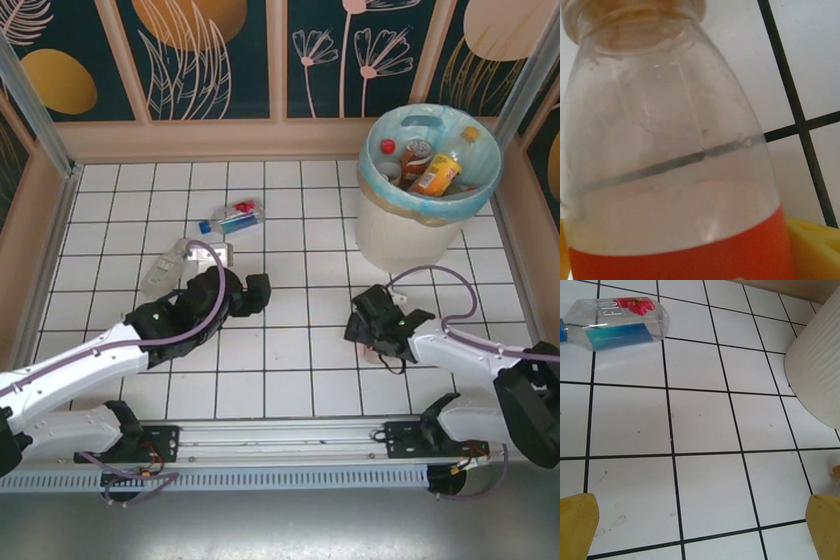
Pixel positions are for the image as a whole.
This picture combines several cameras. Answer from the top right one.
To bring the jaws onto the orange-label bottle at (672, 148) vertically in the wrist view, the gripper should travel 3.3 centimeters up.
